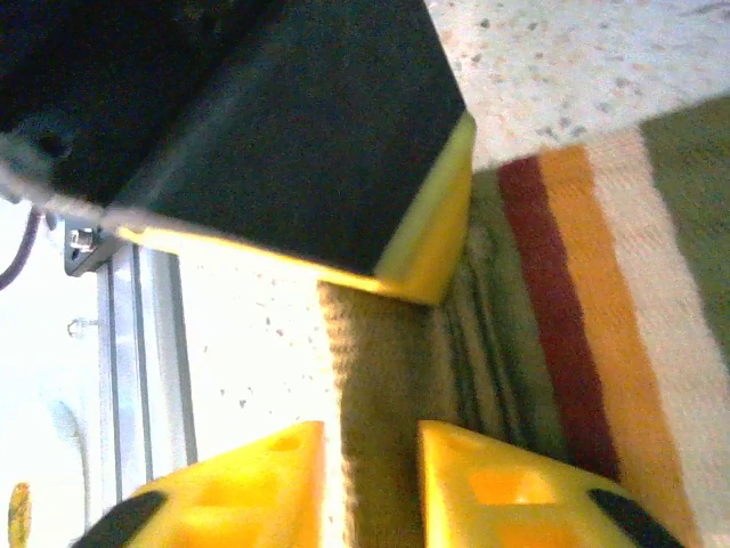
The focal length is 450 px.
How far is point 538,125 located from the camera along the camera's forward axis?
104 millimetres

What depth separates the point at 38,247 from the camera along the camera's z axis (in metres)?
0.32

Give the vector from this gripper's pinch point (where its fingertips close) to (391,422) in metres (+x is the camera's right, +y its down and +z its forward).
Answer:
(0.004, -0.004, 0.001)

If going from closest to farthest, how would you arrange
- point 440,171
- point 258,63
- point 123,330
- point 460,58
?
1. point 258,63
2. point 440,171
3. point 460,58
4. point 123,330

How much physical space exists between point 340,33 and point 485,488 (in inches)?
2.84

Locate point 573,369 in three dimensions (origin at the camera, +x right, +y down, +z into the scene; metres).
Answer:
(0.041, 0.018, 0.089)

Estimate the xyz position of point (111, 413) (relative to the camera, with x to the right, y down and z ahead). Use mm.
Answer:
(-127, 67, 220)

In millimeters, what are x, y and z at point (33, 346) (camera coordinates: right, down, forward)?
(-228, 46, 303)

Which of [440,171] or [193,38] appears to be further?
[440,171]

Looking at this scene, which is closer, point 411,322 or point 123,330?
point 411,322

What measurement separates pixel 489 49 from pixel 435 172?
0.06m

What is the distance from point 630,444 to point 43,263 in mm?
361

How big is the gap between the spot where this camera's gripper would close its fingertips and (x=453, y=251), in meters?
0.04

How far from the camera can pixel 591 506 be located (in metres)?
0.06

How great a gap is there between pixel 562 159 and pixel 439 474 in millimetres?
72

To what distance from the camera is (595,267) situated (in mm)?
91

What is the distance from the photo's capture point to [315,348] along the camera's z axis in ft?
0.46

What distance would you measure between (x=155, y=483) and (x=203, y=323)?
11.8 cm

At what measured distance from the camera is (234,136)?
5.4 centimetres

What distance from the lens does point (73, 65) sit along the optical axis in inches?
1.93

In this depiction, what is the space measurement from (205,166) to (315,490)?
5.7 cm

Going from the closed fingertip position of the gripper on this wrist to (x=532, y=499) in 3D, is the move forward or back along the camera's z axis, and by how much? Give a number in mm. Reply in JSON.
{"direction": "back", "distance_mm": 23}

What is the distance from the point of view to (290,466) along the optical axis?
7.1 centimetres

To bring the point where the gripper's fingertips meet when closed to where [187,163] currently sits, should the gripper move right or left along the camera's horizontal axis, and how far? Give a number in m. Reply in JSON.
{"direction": "left", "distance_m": 0.022}

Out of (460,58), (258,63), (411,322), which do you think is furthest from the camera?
(460,58)

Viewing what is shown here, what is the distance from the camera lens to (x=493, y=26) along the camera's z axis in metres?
0.12
